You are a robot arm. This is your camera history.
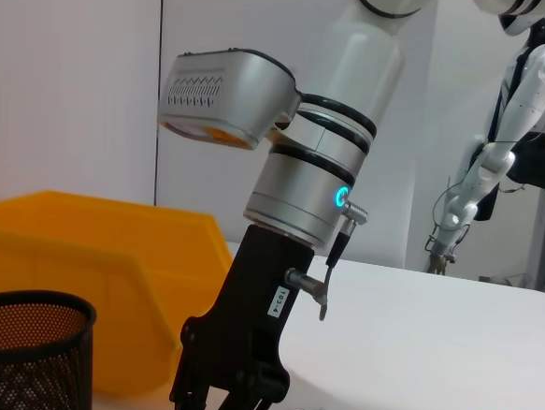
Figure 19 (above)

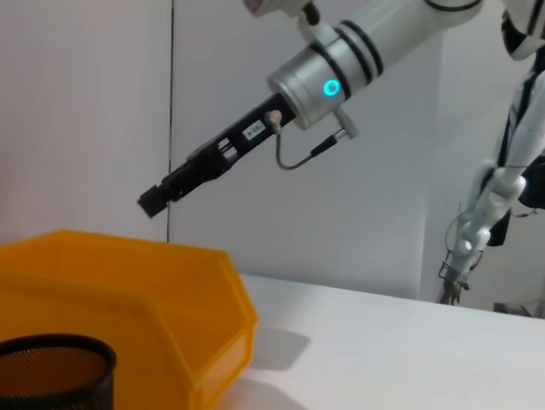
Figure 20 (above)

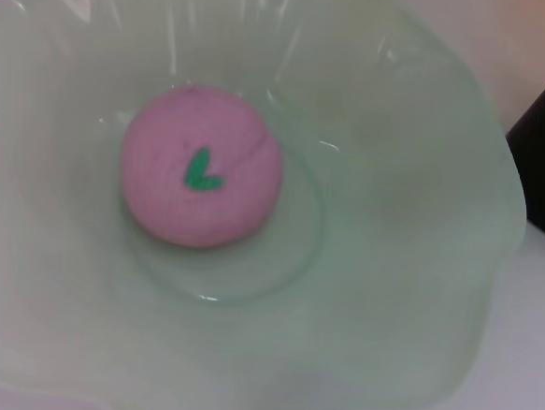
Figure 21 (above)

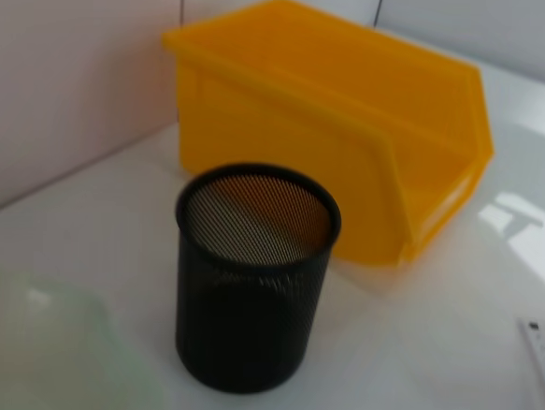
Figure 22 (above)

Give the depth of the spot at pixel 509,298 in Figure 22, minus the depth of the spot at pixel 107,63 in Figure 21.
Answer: 186 millimetres
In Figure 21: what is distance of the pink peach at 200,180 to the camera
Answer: 209 millimetres
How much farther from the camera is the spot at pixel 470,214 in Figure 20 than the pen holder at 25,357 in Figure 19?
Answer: 1550 millimetres
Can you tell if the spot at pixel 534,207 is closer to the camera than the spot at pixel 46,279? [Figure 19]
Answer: nope
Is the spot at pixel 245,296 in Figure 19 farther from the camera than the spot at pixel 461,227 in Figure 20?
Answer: nope
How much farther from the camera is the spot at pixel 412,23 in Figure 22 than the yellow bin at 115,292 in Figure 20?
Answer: 400 millimetres
